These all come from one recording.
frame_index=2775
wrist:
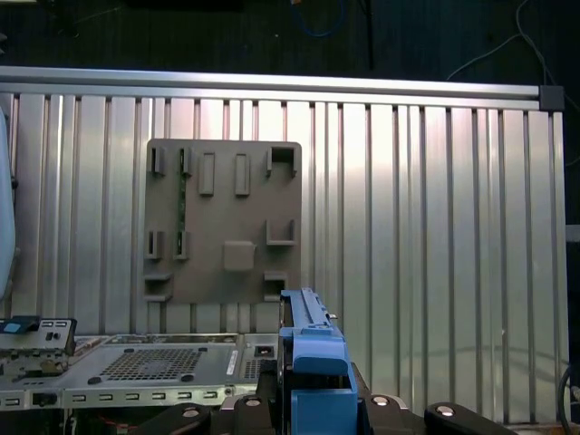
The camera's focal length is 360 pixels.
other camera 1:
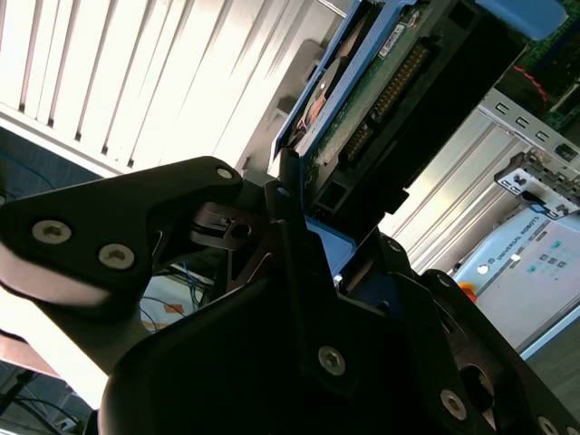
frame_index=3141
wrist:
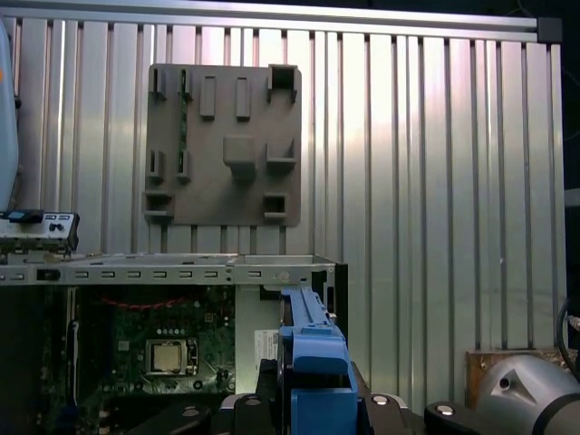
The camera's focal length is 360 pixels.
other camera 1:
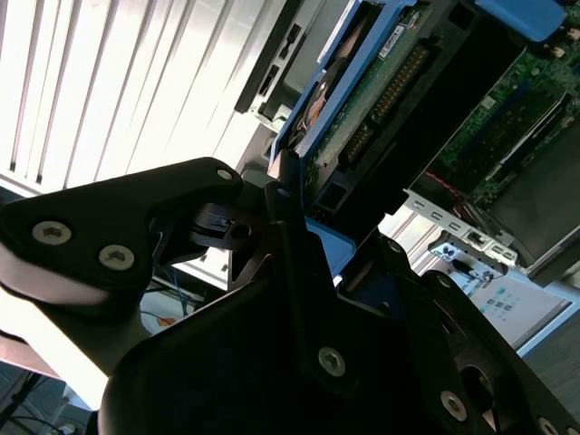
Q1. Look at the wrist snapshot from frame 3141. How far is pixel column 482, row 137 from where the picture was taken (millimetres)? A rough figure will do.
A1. 519

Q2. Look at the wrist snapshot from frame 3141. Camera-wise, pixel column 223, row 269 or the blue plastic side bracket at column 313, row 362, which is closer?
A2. blue plastic side bracket at column 313, row 362

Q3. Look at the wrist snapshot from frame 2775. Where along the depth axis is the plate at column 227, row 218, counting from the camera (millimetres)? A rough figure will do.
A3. 473

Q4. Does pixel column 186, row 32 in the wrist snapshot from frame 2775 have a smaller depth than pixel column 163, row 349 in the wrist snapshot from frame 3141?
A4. Nope.

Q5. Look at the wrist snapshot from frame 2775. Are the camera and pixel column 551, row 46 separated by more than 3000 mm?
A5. Nope.

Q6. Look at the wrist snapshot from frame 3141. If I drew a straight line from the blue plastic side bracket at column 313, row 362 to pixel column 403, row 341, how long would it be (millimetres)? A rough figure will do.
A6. 431

